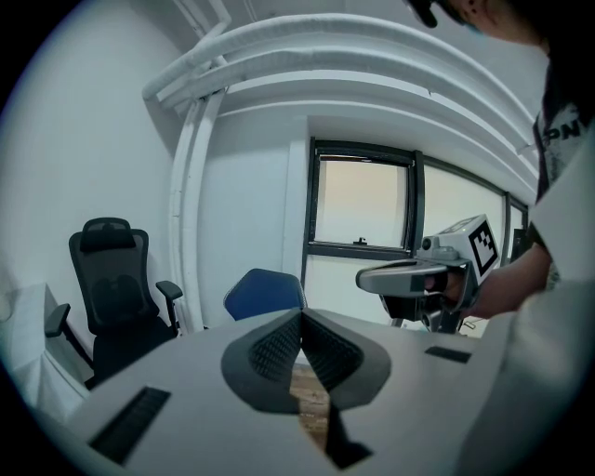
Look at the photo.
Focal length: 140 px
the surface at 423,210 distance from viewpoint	73.7cm.
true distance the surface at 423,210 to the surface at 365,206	40.0cm.
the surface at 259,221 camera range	77.3cm.
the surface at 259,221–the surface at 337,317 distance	74.1cm.
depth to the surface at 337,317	8.7cm.
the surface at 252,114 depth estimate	70.0cm.
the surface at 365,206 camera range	89.4cm.
